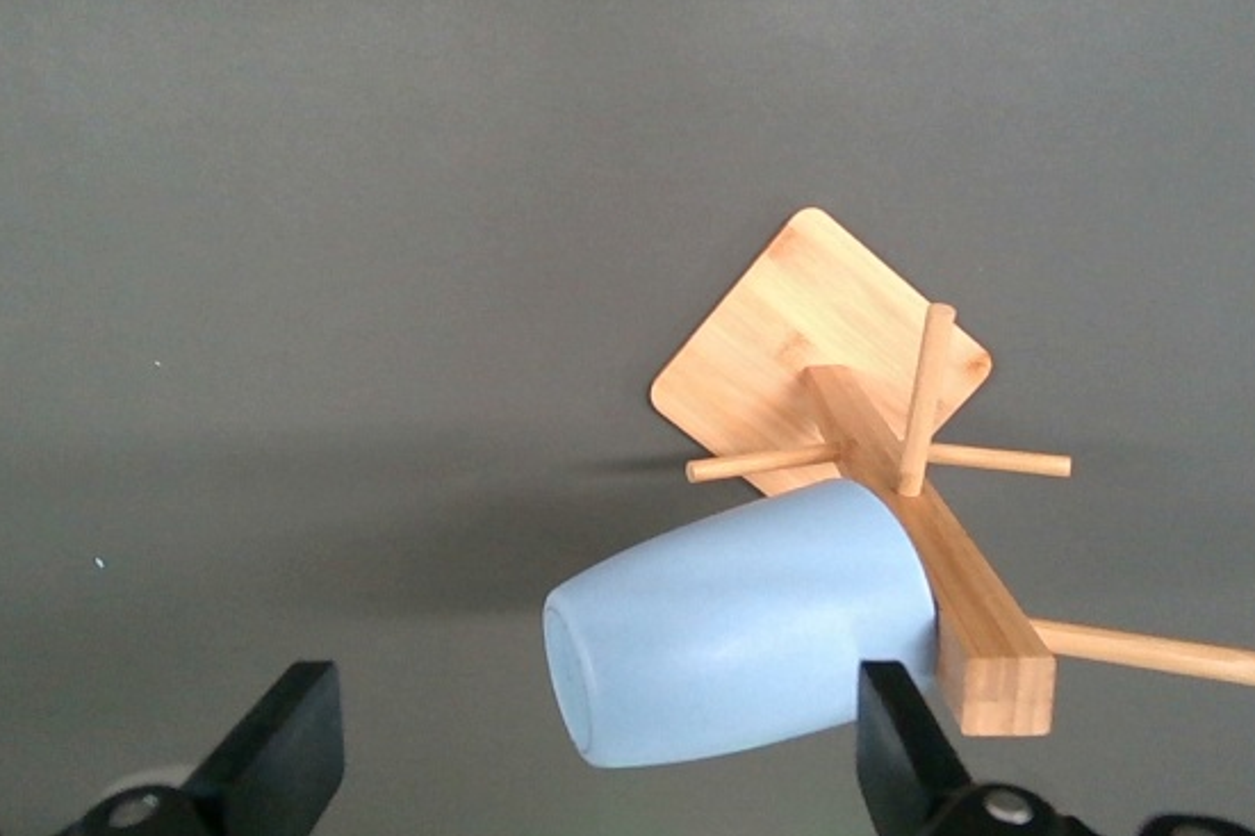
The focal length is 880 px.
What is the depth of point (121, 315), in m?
0.573
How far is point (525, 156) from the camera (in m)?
0.540
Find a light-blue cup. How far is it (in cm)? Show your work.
Location: (716, 638)
Edges: (557, 693), (920, 572)
Size in pixels = √((920 − 557)² + (693 − 572)²) = 383 px
True size ≈ 11.4 cm
Distance from the camera = focal length × true size ÷ size in pixels = 880 × 11.4 ÷ 383 = 26.2 cm
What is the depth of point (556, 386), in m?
0.573
